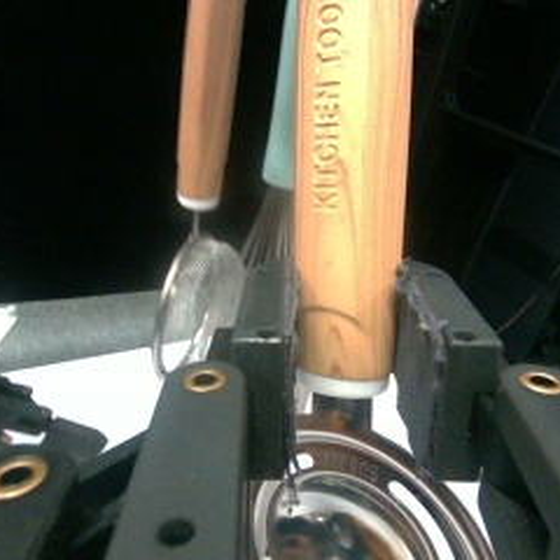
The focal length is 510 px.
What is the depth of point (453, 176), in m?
1.52
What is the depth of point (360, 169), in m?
0.10
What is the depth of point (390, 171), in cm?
9.7
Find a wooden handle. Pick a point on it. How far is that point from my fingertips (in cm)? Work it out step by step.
Where the fingertips would meet: pixel (333, 309), depth ≈ 11.2 cm
Wooden handle: pixel (353, 31), depth ≈ 9.2 cm
Ahead = object depth - fingertip depth = 9.2 - 11.2 = -2.0 cm
Right of the fingertips ≈ 0.2 cm
Down from the fingertips ≈ -5.2 cm
Total distance = √(ahead² + right² + down²) = √((-2.0)² + 0.2² + (-5.2)²) = 5.6 cm
